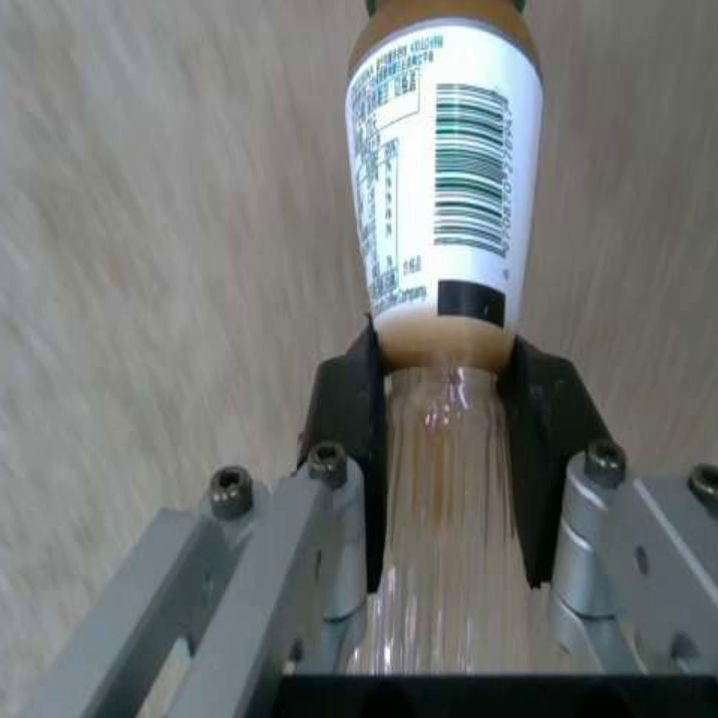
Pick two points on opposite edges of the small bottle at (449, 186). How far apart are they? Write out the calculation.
Physical size: about 4.5 cm
Edge pixels: (353, 186), (534, 186)
Size in pixels = 534 - 353 = 181 px
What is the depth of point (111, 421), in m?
0.226
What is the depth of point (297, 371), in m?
0.215
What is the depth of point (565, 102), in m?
0.215
